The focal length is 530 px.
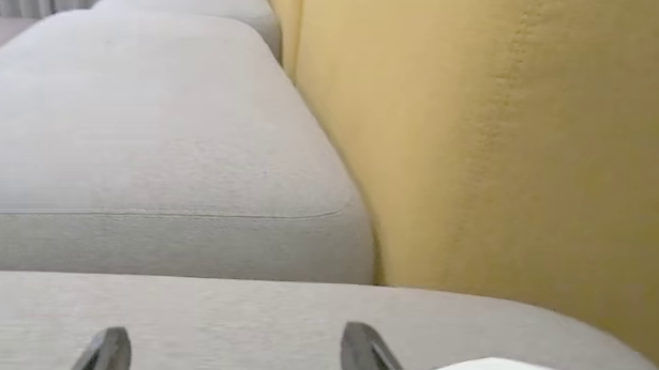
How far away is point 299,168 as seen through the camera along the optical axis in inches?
22.75

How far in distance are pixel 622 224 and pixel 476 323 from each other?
0.678 feet

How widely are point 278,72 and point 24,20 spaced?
116.38 inches

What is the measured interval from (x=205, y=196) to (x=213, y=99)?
0.254m

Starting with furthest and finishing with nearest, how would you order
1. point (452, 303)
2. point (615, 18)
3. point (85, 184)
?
point (85, 184) → point (615, 18) → point (452, 303)

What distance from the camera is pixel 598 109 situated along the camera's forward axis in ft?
1.435

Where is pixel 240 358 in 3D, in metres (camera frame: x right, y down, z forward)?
(-0.044, 0.088, 0.259)

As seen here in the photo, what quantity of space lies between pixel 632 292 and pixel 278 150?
365 millimetres

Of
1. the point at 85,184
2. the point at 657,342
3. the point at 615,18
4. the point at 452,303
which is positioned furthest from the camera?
the point at 657,342

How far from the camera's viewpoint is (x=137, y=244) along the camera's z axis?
46.0cm

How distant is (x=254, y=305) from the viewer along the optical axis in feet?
1.010

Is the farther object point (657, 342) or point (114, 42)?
point (114, 42)

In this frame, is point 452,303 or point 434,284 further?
point 434,284

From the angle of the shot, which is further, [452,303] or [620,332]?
[620,332]

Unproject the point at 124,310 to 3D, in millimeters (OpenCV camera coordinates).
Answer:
(-115, 69, 281)

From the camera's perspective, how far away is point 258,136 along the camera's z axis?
24.88 inches

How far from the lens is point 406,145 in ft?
1.821

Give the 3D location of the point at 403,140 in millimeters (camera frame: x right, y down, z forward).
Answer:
(70, -41, 562)

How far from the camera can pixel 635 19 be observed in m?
0.416

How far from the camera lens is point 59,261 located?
0.439 metres

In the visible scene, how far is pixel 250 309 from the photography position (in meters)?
0.302

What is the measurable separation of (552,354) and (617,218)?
196mm

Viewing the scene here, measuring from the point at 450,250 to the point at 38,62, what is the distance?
660 mm
